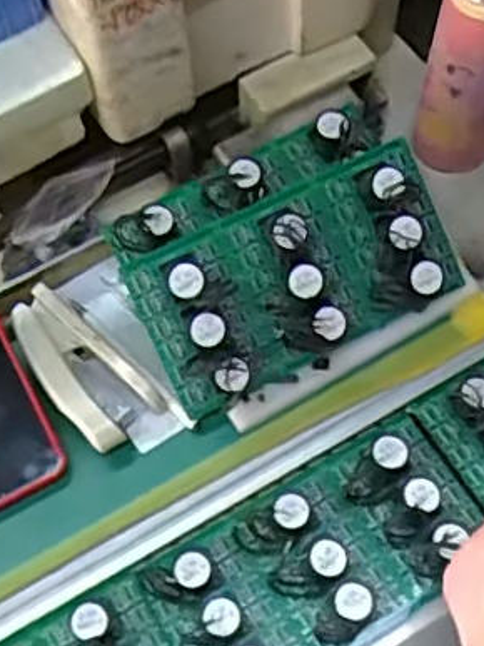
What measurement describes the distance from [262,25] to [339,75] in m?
0.07

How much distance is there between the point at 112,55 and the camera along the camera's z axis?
2.172 feet

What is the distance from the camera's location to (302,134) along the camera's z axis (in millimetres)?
649

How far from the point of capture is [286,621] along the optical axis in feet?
1.80

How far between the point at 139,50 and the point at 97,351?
0.759 ft

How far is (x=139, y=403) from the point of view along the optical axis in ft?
1.93

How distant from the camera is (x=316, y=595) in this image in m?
0.55

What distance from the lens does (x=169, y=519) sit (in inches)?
22.38

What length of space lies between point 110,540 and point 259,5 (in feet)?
1.38

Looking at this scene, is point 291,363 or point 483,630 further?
point 291,363

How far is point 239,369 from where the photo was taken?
551 millimetres

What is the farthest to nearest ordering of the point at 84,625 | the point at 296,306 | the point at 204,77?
the point at 204,77
the point at 296,306
the point at 84,625

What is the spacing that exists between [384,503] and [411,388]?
0.257 ft

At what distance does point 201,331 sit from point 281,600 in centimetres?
16.5

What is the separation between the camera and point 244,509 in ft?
1.88

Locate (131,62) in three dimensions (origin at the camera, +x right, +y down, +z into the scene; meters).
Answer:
(-0.081, -0.190, 0.674)

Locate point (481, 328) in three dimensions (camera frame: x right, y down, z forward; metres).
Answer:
(0.158, 0.003, 0.627)

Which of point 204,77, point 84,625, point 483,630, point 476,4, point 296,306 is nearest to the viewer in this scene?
point 483,630

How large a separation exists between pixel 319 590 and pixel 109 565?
0.416 ft

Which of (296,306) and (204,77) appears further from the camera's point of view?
(204,77)

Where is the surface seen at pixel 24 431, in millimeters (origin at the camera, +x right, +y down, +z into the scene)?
(-138, 69, 582)

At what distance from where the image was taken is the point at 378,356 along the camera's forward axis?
607 mm
